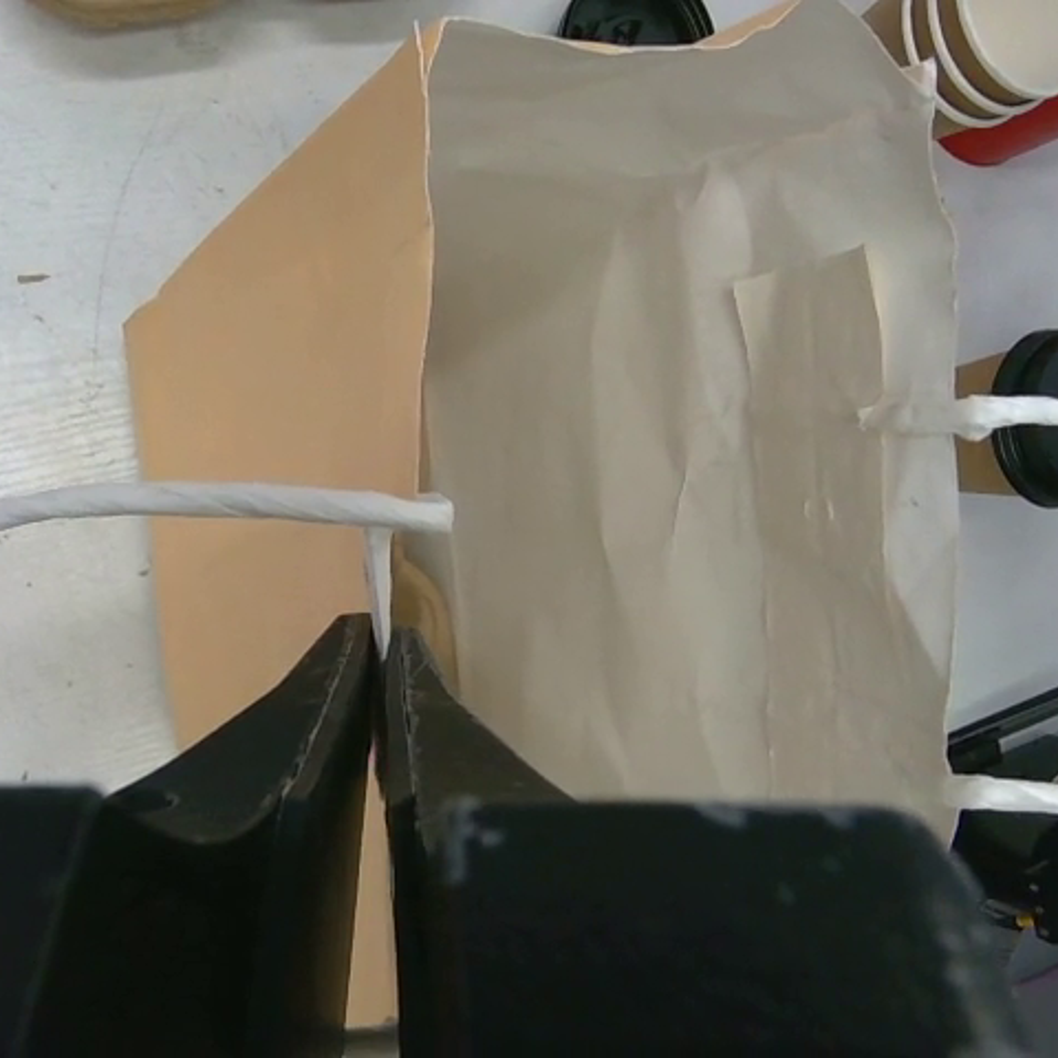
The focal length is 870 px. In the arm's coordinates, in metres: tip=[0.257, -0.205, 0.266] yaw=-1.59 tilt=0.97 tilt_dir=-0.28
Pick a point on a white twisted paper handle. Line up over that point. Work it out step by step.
White twisted paper handle: pixel (384, 516)
Spot straight below the gripper: (206, 595)
Gap right in the image ≈ -0.007 m (measured in the arm's xy plane; from this camera angle, the point appears right of the landing spot)
Gap up in the image ≈ 0.020 m
Image right, in the arm's axes = (cos(yaw), sin(yaw)) = (cos(-1.59), sin(-1.59)) = (-0.019, -1.000)
Image up, in the arm's axes = (-sin(yaw), cos(yaw)) = (1.000, -0.019)
Move = gap right × image right + gap up × image up = -0.007 × (-0.019, -1.000) + 0.020 × (1.000, -0.019) = (0.020, 0.007) m
New position = tip + move = (0.257, -0.205) + (0.020, 0.007) = (0.277, -0.198) m
Length of the move = √(0.020² + 0.007²) = 0.021 m
Lined up before moving (within 0.02 m)? 0.021 ≥ 0.02, so no
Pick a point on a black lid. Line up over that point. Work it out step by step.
Black lid: pixel (1056, 463)
Spot straight below the gripper: (206, 595)
Gap right in the image ≈ 0.390 m
Gap up in the image ≈ 0.066 m
Image right, in the arm's axes = (cos(yaw), sin(yaw)) = (cos(-1.59), sin(-1.59)) = (-0.019, -1.000)
Image up, in the arm's axes = (-sin(yaw), cos(yaw)) = (1.000, -0.019)
Move = gap right × image right + gap up × image up = 0.390 × (-0.019, -1.000) + 0.066 × (1.000, -0.019) = (0.059, -0.391) m
New position = tip + move = (0.257, -0.205) + (0.059, -0.391) = (0.316, -0.596) m
Length of the move = √(0.059² + (-0.391)²) = 0.395 m
Lined up before moving (within 0.02 m)? 0.395 ≥ 0.02, so no
